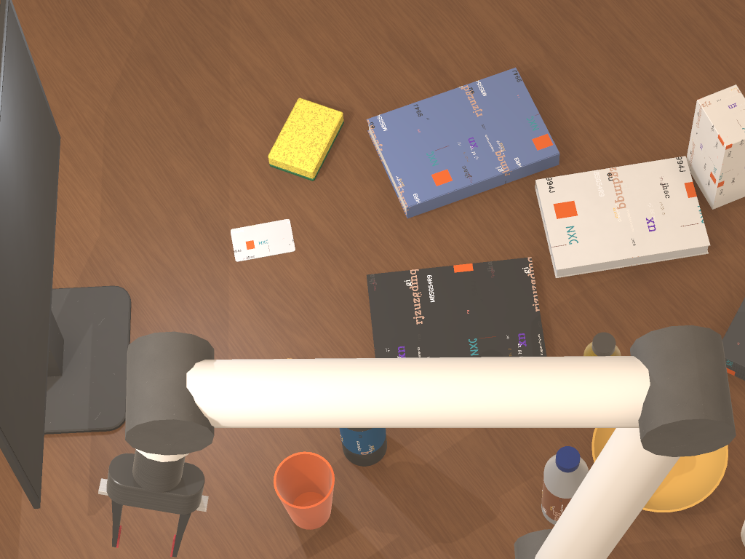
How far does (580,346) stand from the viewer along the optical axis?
2.608 m

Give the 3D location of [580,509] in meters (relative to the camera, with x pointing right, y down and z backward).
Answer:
(0.228, 0.252, -2.094)

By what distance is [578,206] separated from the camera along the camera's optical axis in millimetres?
2684

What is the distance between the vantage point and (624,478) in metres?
1.975

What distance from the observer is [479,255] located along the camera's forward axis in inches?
105.59

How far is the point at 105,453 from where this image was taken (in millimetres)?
2566

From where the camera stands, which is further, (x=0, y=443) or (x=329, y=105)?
(x=329, y=105)

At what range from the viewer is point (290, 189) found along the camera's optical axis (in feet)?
9.017

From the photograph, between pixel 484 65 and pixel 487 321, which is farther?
pixel 484 65

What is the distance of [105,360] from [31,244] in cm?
27.3

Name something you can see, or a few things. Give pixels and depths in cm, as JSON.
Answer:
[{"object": "book", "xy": [462, 143], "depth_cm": 273.5}, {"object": "box", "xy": [719, 146], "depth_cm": 257.6}]

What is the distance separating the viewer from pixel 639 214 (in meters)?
2.673

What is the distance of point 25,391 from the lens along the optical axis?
7.635 ft

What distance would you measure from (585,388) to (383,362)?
0.679 feet

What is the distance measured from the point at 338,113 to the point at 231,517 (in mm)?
626

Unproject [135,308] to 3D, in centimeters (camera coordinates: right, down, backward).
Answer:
(-33.1, 4.1, -266.9)

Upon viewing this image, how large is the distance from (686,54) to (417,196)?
473 millimetres

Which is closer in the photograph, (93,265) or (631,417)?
(631,417)
